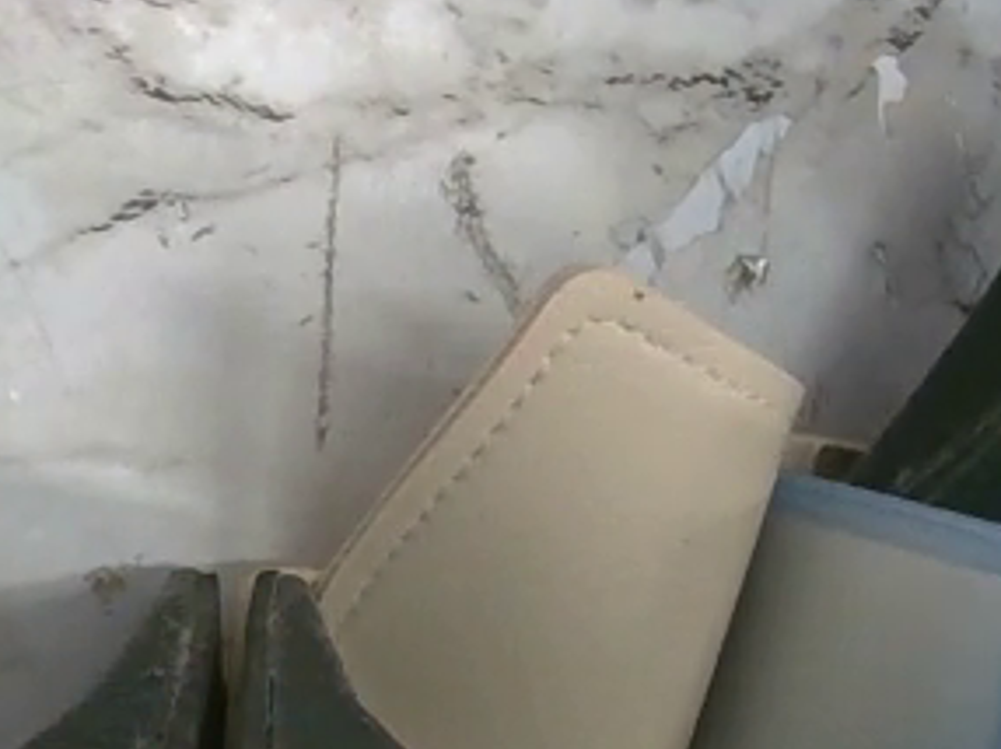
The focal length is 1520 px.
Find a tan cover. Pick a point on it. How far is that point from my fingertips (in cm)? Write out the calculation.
Where the fingertips would meet: pixel (238, 608), depth ≈ 14.9 cm
Tan cover: pixel (530, 589), depth ≈ 14.0 cm
Ahead = object depth − fingertip depth = 14.0 − 14.9 = -0.9 cm
Right of the fingertips ≈ 2.7 cm
Down from the fingertips ≈ -0.3 cm
Distance = √(ahead² + right² + down²) = √((-0.9)² + 2.7² + (-0.3)²) = 2.9 cm
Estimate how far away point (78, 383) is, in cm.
14.2
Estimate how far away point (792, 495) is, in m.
0.144
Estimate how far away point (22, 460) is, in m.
0.140
